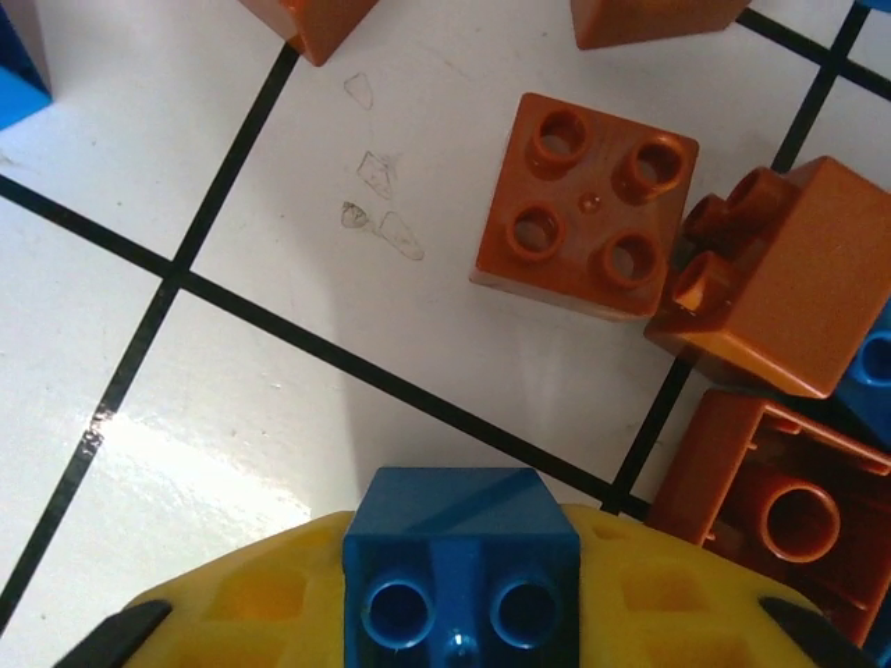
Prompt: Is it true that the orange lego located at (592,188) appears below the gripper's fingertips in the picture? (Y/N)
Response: N

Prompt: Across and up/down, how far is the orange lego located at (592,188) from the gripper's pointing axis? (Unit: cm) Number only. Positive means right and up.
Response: 2, 5

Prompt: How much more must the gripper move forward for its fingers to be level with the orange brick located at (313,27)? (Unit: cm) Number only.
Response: 5

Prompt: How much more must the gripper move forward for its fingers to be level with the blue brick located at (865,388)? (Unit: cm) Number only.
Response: 1

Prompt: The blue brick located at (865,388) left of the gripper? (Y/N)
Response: N

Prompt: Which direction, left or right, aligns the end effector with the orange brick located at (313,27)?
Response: left

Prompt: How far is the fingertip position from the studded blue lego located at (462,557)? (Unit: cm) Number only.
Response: 3

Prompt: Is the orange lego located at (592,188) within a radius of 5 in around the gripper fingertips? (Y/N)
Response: Y

